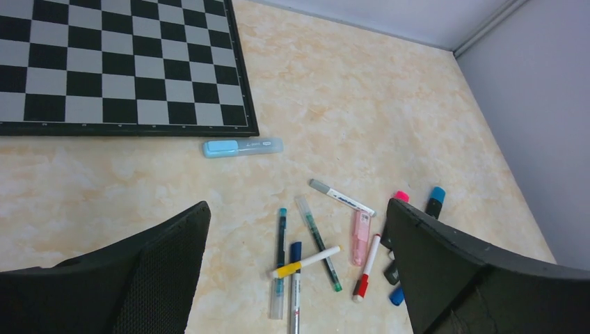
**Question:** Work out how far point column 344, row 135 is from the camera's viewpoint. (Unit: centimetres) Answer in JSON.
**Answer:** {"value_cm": 54.6}

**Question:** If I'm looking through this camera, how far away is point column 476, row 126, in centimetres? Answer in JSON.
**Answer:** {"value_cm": 76.6}

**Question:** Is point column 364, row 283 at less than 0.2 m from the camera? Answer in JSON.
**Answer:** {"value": false}

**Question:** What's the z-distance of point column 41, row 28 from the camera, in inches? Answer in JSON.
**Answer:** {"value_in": 14.3}

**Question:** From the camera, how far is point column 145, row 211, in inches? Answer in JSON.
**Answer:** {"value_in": 13.8}

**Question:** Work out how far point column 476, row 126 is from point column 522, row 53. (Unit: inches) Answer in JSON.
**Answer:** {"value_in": 9.2}

